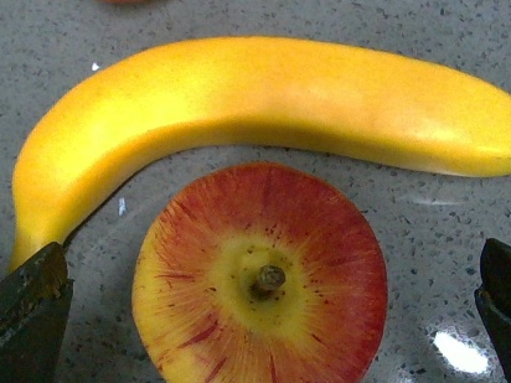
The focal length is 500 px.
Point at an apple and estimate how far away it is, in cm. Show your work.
Location: (261, 326)
Opposite edges: (137, 263), (384, 325)
Size in pixels = √((384 - 137)² + (325 - 263)²) = 255 px
True size ≈ 6.2 cm
Depth = focal length · true size / size in pixels = 500 · 6.2 / 255 = 12.2 cm
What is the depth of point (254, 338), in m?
0.114
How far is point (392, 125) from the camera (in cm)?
15.7
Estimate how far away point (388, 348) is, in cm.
16.1
